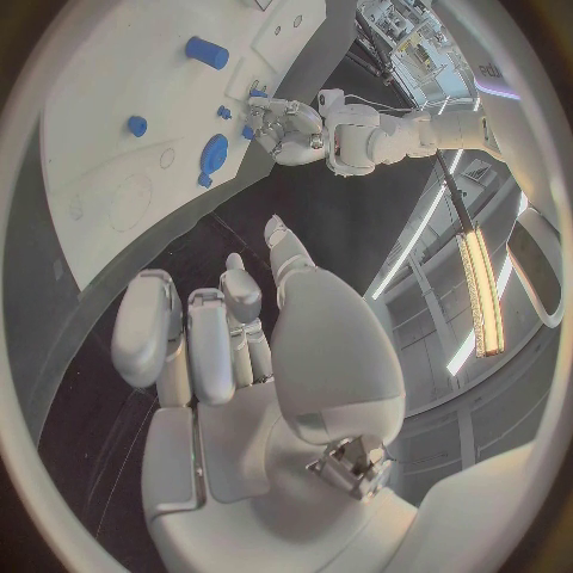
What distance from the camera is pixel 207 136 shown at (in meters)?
0.19

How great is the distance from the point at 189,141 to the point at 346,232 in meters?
1.12

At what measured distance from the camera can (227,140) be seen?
0.749ft

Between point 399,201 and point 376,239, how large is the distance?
343mm

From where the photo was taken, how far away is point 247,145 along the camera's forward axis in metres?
0.33

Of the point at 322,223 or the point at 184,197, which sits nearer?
the point at 184,197

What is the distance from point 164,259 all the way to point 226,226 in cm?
36.7

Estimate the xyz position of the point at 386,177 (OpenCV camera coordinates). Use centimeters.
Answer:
(79.5, -66.2, 95.3)

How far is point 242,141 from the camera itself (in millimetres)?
298

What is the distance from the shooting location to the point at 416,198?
40.41 inches

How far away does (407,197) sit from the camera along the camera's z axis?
1.02 metres

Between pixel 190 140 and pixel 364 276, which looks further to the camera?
pixel 364 276

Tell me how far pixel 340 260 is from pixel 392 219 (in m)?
0.53

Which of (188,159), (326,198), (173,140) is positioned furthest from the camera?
(326,198)

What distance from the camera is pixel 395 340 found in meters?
2.19

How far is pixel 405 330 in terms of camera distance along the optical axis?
2156mm

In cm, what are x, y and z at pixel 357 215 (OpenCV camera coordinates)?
(55.8, -41.5, 104.9)
